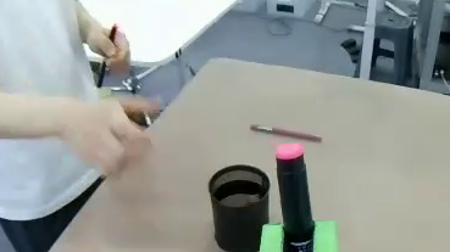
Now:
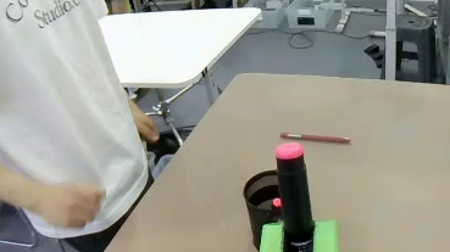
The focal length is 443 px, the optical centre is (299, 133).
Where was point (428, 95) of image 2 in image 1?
[406, 99]
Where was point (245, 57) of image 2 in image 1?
[221, 40]
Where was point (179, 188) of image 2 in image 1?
[145, 173]
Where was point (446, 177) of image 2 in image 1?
[418, 185]
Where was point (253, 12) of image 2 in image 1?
out of view
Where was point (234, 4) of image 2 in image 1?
out of view
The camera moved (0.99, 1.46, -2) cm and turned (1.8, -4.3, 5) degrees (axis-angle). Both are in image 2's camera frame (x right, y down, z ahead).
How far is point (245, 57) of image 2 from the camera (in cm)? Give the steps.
In image 1: (221, 40)
Lens distortion: small
Corrected for the turn = (221, 40) rotated by (-1.8, 4.3, -5) degrees = (248, 61)
Parallax in y = 61 − 57 = 4 px, too small to triangulate
Depth ≈ 346.9 cm
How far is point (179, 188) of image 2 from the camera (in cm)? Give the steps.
In image 1: (145, 173)
Lens distortion: too large to triangulate
Depth ≈ 77.6 cm
